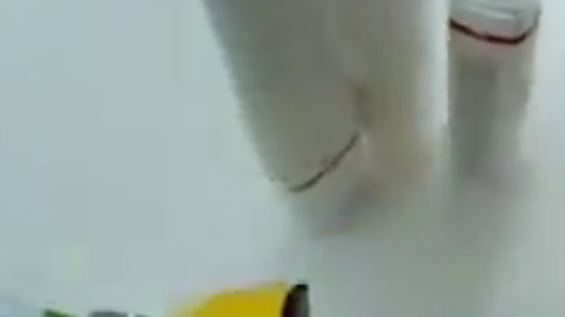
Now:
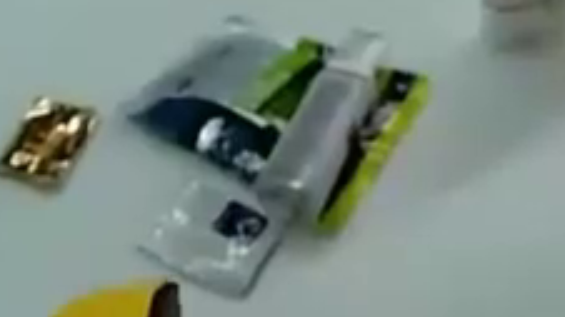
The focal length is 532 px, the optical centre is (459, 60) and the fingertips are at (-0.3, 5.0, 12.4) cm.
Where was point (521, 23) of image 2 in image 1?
[342, 182]
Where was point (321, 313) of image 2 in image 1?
out of view
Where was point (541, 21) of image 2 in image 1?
[368, 161]
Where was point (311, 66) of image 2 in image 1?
out of view
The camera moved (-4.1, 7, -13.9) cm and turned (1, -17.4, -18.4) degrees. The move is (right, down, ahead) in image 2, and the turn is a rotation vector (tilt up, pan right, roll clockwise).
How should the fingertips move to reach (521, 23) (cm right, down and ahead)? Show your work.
Same point in image 1: (342, 182)
Lens distortion: small
Without the rotation = (342, 182) rotated by (-1, 17.4, 18.4) degrees = (470, 171)
Disparity in y = 171 - 23 = 148 px
Pixels from centre = 171 - 60 = 111 px
Depth = (focal length × move down - pixels from centre × move ahead) / disparity = (532 × 7 - 111 × (-13.9)) / 148 = (3724 - (-1542.9)) / 148 = 5266.9 / 148 = 35.6 cm
Right of the camera = (x - centre x) × depth / focal length = (521 - 459) × 35.6 / 532 = 4.1 cm
Down from the camera = (y - centre y) × depth / focal length = (23 - 60) × 35.6 / 532 = -2.5 cm
Offset = (right, down, depth) - fingertips = (4.1, -2.5, 35.6) - (-0.3, 5.0, 12.4) = (4.4, -7.5, 23.2) cm
Between the fingers? no
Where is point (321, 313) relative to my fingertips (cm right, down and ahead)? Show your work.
Same point in image 1: out of view, so can't triangulate
Estimated depth ≈ 20.3 cm
Right of the camera ≈ -5.9 cm
Down from the camera ≈ 10.8 cm
Offset = (right, down, depth) - fingertips = (-5.9, 10.8, 20.3) - (-0.3, 5.0, 12.4) = (-5.6, 5.8, 7.9) cm
Between the fingers? no
